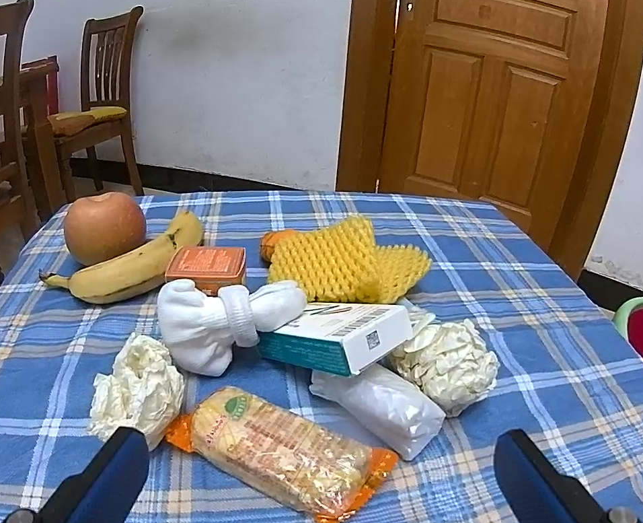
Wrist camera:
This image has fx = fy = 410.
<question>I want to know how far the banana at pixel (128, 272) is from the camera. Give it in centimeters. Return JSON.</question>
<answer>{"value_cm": 28.1}</answer>
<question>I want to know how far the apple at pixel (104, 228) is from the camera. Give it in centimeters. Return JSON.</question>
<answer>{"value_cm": 30.1}</answer>
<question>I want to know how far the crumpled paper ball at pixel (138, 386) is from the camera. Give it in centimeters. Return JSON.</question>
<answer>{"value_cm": 17.4}</answer>
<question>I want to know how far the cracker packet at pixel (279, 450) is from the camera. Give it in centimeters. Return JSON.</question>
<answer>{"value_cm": 17.4}</answer>
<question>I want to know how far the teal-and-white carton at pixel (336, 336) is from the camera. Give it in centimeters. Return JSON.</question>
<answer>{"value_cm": 19.5}</answer>
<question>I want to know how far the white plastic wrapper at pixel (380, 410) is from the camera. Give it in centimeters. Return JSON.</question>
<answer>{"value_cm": 19.1}</answer>
